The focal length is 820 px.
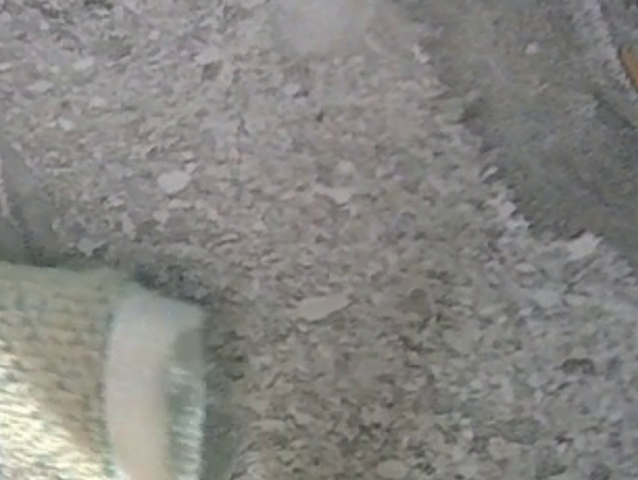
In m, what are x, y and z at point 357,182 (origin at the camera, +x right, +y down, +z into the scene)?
(0.004, -0.006, 0.093)

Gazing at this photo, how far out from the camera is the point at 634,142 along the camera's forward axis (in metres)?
0.086

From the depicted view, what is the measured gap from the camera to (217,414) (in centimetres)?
9.7

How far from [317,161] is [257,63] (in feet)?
0.044

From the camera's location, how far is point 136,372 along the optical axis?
9.4 cm

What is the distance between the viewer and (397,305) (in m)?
0.092

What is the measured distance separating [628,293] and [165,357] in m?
0.052

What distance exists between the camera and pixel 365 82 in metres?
0.092

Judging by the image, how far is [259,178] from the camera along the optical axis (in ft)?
0.311

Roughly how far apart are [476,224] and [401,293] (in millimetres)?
11

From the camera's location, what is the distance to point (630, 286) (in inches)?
3.43

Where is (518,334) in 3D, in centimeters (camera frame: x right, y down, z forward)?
(2.2, 1.1, 9.0)

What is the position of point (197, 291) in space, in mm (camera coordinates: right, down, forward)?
(-15, 6, 97)

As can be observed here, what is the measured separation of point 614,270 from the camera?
0.287 feet

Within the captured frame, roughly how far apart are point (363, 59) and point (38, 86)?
0.040 metres

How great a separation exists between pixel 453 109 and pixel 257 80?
23mm

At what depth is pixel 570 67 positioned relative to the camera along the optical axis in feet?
0.286
